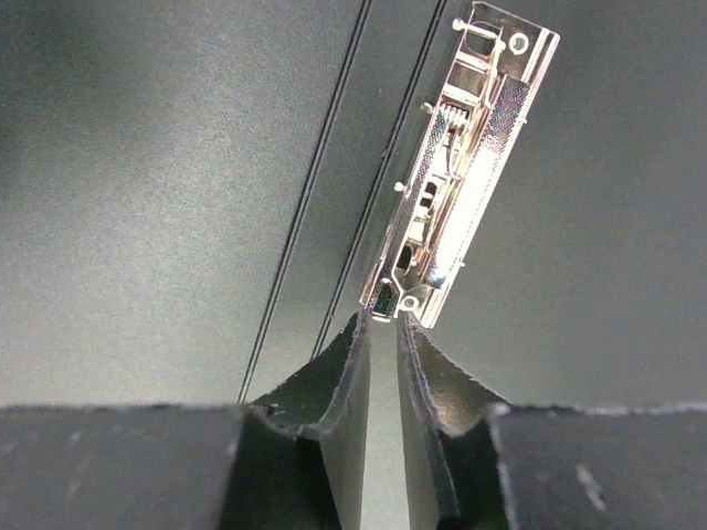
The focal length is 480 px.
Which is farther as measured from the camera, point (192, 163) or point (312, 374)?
point (192, 163)

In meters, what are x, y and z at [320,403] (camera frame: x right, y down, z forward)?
(-0.005, 0.023, 0.079)

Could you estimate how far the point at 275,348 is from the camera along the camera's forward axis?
0.173 m

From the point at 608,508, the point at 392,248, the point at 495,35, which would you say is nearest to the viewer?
the point at 608,508

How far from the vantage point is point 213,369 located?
17.6 centimetres

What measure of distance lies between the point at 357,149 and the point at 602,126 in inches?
3.11

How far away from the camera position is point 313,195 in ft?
0.508

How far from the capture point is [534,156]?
5.92 inches

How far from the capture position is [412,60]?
141 mm

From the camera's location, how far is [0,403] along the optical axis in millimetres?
180

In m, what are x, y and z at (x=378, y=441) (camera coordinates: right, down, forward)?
(0.010, 0.070, 0.188)

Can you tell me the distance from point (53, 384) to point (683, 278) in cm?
23.1

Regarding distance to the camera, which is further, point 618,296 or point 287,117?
point 618,296

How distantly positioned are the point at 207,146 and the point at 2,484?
0.129 metres

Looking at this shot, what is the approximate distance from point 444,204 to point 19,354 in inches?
6.14

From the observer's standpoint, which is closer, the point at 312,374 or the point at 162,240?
the point at 312,374

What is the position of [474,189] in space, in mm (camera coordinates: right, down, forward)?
(39, -24, 151)

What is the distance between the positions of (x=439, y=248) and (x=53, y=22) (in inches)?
5.09

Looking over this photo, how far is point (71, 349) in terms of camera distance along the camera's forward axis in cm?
17.3

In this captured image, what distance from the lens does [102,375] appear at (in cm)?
17.7

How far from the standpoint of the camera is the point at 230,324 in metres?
0.170

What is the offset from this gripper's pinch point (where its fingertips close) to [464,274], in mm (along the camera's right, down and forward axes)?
(29, -14, 15)

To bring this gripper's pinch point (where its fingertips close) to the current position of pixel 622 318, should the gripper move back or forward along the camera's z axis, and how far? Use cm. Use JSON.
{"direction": "forward", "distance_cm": 2.1}

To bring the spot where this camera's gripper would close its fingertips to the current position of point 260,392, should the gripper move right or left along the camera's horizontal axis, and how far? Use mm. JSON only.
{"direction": "left", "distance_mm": 44}

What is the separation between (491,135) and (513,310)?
6.3 centimetres

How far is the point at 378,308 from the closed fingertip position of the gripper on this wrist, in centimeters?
1.8

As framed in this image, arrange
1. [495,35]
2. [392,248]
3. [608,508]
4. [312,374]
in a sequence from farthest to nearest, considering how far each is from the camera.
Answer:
[392,248] > [495,35] > [312,374] > [608,508]
